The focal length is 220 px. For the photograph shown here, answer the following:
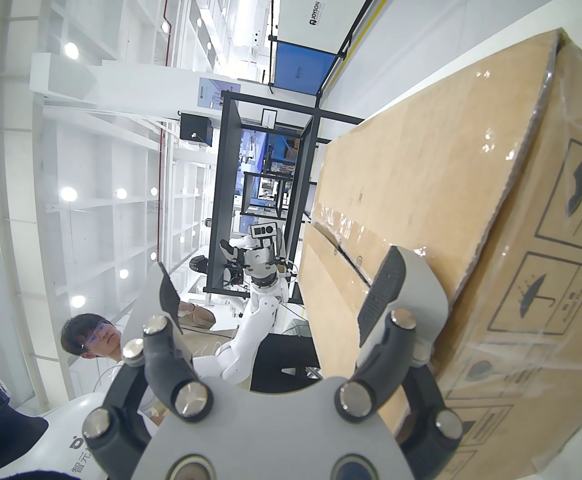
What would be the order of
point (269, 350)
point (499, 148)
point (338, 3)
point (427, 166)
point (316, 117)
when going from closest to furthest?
point (499, 148)
point (427, 166)
point (316, 117)
point (269, 350)
point (338, 3)

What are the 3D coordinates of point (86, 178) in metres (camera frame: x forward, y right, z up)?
(3.332, -3.151, 0.975)

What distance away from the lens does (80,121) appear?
9.848 ft

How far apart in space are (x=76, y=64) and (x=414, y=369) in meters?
4.470

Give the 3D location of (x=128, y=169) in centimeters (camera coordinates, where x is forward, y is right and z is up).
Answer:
(412.9, -302.1, 134.4)

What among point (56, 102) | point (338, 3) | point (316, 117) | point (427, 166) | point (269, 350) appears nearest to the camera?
point (427, 166)

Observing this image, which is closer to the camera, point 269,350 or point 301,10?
point 269,350

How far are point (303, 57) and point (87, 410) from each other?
397.8 centimetres

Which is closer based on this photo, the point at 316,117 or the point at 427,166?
the point at 427,166

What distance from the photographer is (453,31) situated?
3.293 feet

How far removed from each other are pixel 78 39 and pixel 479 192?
4580 mm

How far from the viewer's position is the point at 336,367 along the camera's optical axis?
7.36 inches

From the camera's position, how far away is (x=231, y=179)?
3.251 feet

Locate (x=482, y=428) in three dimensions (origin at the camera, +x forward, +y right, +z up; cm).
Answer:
(10.8, 10.8, -10.3)

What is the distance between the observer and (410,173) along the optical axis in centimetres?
12.1

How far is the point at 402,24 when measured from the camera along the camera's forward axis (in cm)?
148.8

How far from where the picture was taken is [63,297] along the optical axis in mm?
3183

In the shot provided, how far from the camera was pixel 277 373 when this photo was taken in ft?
3.192

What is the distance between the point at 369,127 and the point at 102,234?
4907 millimetres

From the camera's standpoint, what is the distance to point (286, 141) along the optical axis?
3.534 meters

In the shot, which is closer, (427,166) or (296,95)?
(427,166)

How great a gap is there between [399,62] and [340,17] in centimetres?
143.3

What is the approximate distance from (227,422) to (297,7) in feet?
11.149
